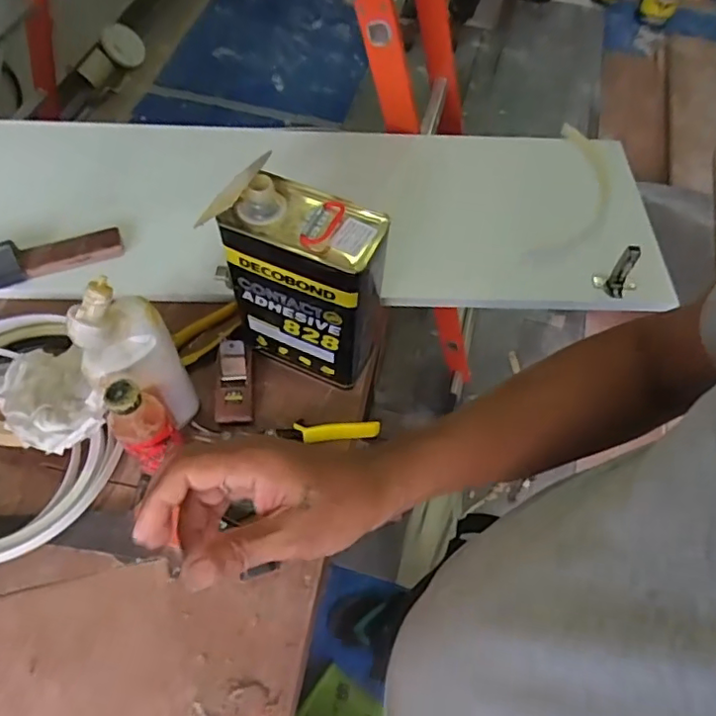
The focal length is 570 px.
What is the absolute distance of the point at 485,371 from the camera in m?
1.569

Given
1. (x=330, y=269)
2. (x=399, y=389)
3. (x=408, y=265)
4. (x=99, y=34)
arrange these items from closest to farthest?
(x=330, y=269) < (x=408, y=265) < (x=399, y=389) < (x=99, y=34)

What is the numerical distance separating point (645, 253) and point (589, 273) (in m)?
0.094

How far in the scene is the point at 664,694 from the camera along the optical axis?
0.670 feet

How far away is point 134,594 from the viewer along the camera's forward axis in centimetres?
31.5

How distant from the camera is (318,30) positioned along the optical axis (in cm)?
247.2

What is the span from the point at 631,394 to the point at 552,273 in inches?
20.54

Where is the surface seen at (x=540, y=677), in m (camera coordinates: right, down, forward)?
(0.081, 0.142, 0.253)

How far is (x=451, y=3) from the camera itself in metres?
2.220

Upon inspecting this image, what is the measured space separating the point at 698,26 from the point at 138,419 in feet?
8.957

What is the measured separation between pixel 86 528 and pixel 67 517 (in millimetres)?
24

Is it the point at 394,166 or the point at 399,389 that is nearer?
the point at 394,166

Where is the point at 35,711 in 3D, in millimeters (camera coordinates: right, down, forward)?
(-160, 175, 283)

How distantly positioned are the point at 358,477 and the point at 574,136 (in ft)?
2.781

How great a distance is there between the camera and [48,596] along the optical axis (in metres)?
0.301

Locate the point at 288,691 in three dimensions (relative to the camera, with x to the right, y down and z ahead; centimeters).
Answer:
(-7.2, 34.4, 58.7)

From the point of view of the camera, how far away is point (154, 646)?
1.020 feet

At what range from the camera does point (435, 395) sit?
5.507 feet

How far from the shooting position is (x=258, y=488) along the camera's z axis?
323 mm

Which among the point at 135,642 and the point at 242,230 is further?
the point at 242,230

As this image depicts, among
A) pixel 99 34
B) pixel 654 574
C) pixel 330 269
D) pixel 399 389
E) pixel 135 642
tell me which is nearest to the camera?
pixel 654 574

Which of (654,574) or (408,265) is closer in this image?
(654,574)

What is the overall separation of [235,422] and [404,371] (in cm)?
99.8
